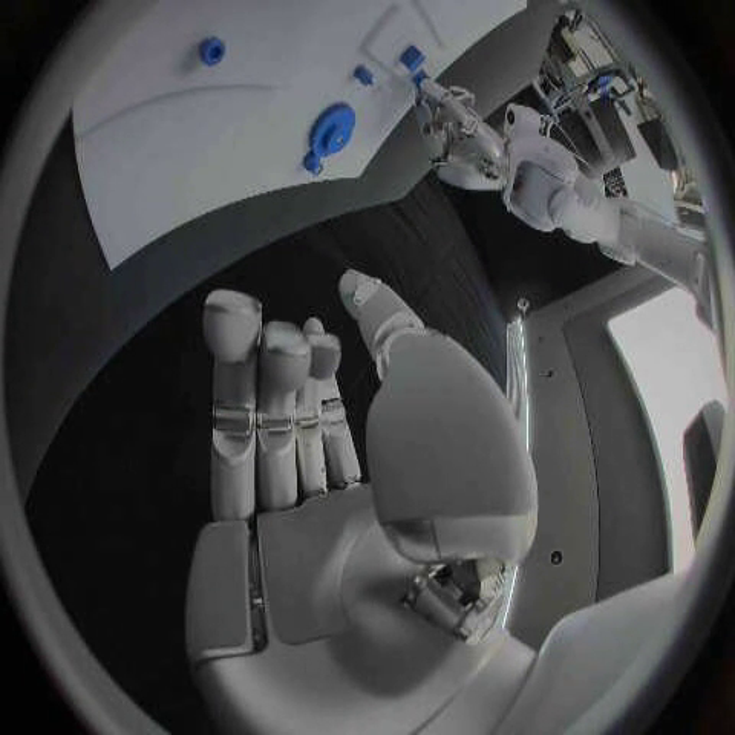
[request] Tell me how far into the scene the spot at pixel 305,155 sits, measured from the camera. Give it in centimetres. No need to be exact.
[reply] 19 centimetres.
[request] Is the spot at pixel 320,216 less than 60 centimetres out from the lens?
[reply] Yep.
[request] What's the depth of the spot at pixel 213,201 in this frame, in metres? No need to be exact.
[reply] 0.15 metres.
